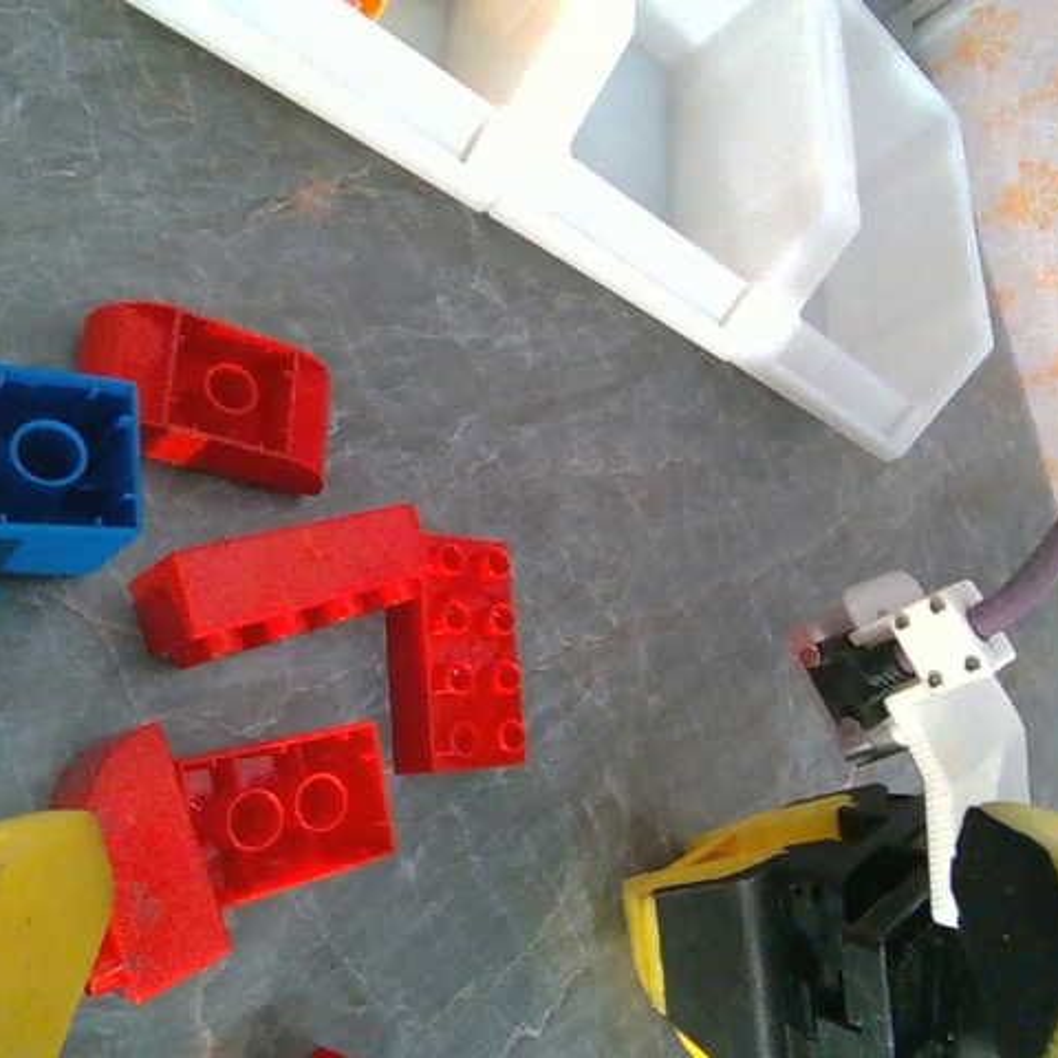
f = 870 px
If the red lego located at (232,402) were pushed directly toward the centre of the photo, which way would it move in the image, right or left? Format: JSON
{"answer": "right"}
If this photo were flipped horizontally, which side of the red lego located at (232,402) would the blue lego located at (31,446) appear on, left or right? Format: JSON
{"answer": "right"}
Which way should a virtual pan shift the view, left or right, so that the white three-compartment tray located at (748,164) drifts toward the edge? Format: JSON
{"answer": "left"}
